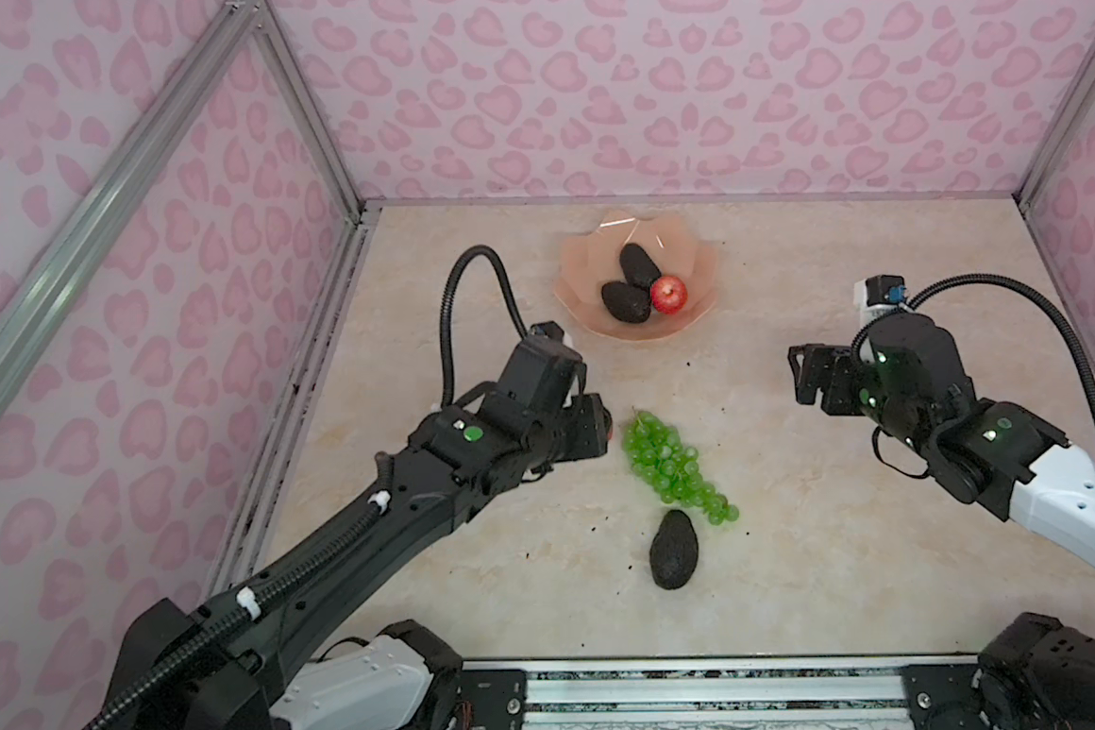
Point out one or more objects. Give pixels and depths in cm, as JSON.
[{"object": "green fake grape bunch", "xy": [651, 446], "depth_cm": 90.7}, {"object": "diagonal aluminium frame bar", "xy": [234, 14], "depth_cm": 90.8}]
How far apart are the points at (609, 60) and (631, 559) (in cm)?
69.6
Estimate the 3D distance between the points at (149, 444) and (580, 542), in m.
0.502
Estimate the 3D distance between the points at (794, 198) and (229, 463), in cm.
95.3
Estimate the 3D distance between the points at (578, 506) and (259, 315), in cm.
53.1
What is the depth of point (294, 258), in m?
1.103
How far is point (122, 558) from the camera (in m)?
0.754
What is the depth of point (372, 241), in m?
1.200
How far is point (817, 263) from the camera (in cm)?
114.8
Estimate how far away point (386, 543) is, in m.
0.491
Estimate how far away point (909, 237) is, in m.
1.192
